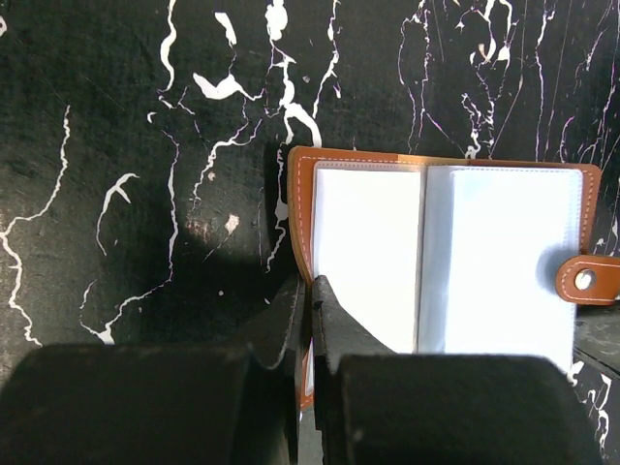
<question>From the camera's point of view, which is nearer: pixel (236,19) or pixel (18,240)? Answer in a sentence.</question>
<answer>In the comparison between pixel (236,19) and pixel (18,240), the closer to the camera is pixel (18,240).</answer>
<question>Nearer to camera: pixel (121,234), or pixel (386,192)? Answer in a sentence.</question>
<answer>Pixel (121,234) and pixel (386,192) differ in depth, and the closer of them is pixel (121,234).</answer>
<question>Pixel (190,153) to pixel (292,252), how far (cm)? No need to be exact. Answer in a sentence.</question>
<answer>The distance of pixel (190,153) from pixel (292,252) is about 5 cm.</answer>
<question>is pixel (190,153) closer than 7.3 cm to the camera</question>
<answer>no</answer>
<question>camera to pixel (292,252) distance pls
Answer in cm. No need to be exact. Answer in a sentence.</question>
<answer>From the lens, pixel (292,252) is about 15 cm away.</answer>
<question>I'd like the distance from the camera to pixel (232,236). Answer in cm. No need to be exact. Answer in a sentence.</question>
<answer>In camera coordinates, pixel (232,236) has a depth of 14 cm.</answer>
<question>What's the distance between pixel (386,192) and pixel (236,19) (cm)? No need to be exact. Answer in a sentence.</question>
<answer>Measured point to point, pixel (386,192) and pixel (236,19) are 8 cm apart.</answer>
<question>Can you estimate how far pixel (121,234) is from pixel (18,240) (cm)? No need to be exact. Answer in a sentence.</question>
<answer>The estimated distance from pixel (121,234) to pixel (18,240) is 3 cm.</answer>
